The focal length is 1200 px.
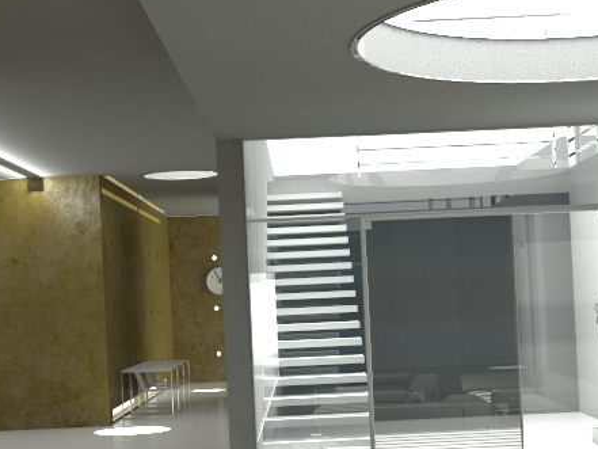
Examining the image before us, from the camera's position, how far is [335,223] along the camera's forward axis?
28.4ft

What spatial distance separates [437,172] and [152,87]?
2.57m

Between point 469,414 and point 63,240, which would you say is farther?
point 63,240

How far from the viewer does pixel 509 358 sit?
28.1 feet

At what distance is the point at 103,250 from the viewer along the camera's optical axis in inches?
627

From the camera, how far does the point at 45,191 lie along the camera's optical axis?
15.9m

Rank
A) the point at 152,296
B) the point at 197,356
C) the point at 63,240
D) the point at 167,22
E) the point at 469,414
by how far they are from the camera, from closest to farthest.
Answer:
the point at 167,22, the point at 469,414, the point at 63,240, the point at 152,296, the point at 197,356

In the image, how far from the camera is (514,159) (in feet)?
28.5

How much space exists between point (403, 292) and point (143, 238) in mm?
11874

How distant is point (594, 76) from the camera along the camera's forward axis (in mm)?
6816

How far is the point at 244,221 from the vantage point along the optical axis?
866 centimetres

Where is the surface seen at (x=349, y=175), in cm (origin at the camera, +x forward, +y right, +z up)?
(867, 36, 35)

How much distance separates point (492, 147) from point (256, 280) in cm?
195

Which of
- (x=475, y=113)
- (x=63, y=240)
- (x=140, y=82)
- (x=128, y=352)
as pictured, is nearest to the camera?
(x=475, y=113)

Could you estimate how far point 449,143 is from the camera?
8.69 metres

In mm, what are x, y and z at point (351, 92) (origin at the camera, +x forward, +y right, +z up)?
(6953, 304, 753)

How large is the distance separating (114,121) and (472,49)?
546cm

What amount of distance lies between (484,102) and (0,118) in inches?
205

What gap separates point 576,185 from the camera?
8.67m

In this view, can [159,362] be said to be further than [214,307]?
No

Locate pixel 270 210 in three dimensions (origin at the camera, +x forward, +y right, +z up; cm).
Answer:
(866, -20, 10)

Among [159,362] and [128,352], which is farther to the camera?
[159,362]

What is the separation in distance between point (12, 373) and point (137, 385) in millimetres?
3025
